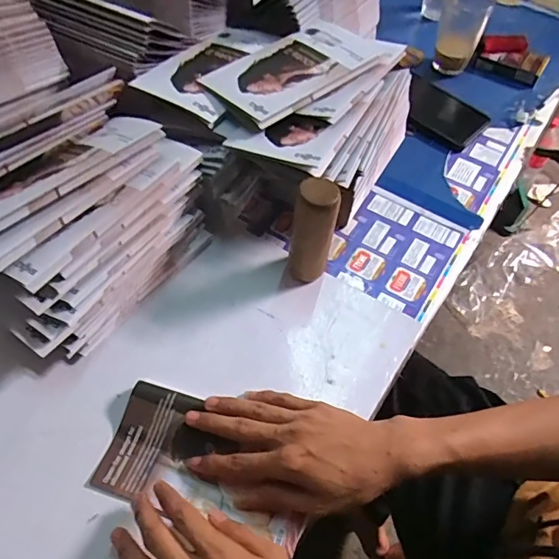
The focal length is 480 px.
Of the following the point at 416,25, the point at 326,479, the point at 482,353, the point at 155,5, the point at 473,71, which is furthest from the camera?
the point at 482,353

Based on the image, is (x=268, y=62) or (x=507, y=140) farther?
(x=507, y=140)

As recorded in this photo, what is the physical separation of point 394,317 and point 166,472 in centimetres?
26.3

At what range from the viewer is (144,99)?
0.506 meters

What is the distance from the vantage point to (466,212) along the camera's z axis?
0.566 meters

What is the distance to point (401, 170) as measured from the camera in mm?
606

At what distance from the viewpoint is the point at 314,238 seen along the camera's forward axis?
1.510 ft

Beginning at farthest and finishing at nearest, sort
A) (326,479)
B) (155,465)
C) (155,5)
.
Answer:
(155,5) > (155,465) > (326,479)

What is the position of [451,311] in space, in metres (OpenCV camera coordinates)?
(0.507, 0.100, 1.397)

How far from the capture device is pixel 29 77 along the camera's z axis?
0.502 meters

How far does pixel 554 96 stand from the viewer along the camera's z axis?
0.671 metres

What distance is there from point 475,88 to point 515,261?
0.937 metres

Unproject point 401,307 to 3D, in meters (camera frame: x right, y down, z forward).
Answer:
(0.126, 0.031, 0.491)

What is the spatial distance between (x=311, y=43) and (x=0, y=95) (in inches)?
12.42

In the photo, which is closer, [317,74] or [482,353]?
[317,74]

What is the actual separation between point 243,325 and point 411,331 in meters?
0.169

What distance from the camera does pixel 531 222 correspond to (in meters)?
1.586

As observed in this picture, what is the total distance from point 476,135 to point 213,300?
0.408m

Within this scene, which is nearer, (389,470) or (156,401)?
(389,470)

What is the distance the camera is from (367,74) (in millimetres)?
533

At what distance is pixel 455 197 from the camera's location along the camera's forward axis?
582 mm

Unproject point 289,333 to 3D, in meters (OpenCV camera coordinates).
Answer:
(0.010, 0.055, 0.470)
